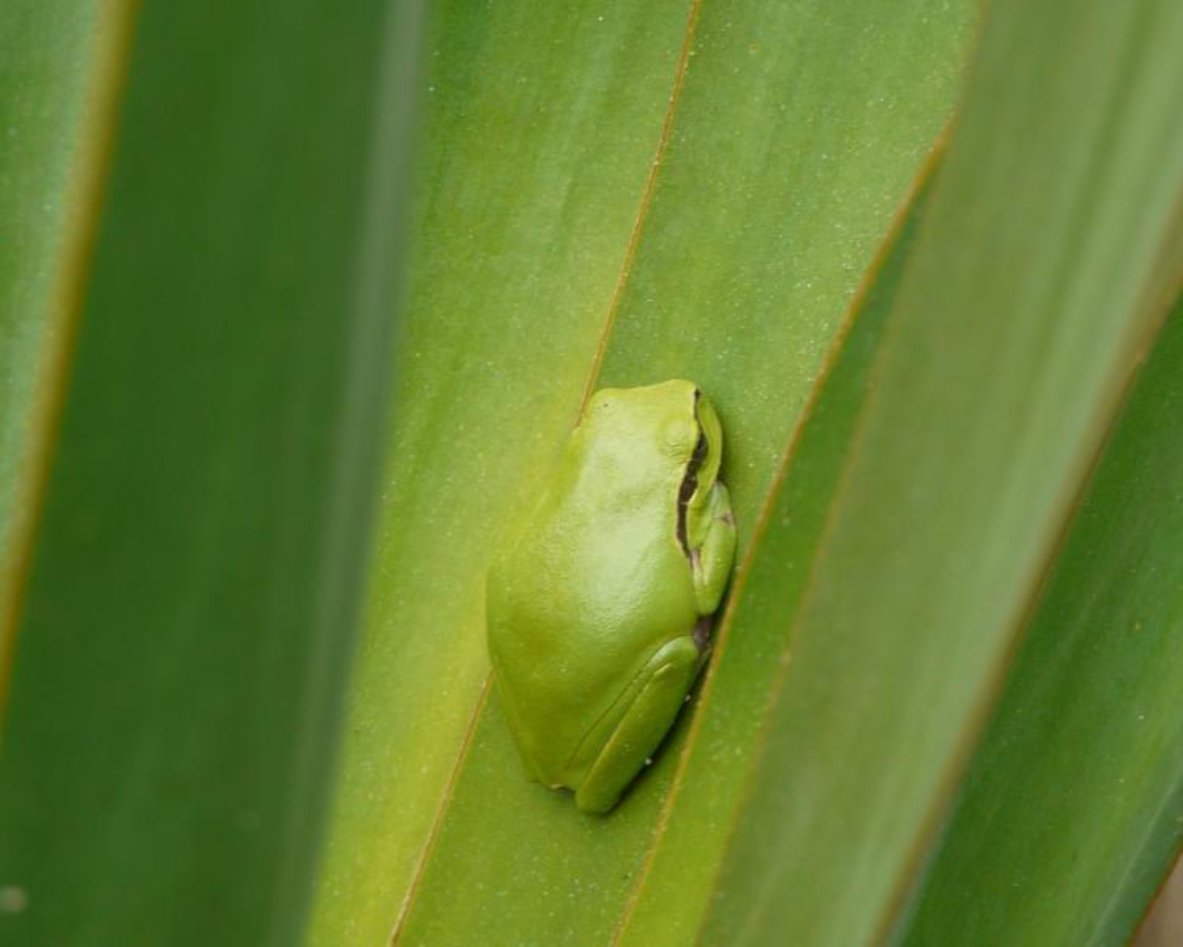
Input: Wider than 3 cm? I mean the frog at pixel x=612, y=591.
1: Yes
2: No
Output: 2
Input: longest dimension the frog at pixel x=612, y=591
1: 14.1 cm
2: 7.0 cm
3: 3.5 cm
4: 28.3 cm
Output: 3
Input: What's the range from the camera to the frog at pixel x=612, y=591?
1: 39.3 cm
2: 11.8 cm
3: 26.3 cm
4: 17.6 cm
Output: 4
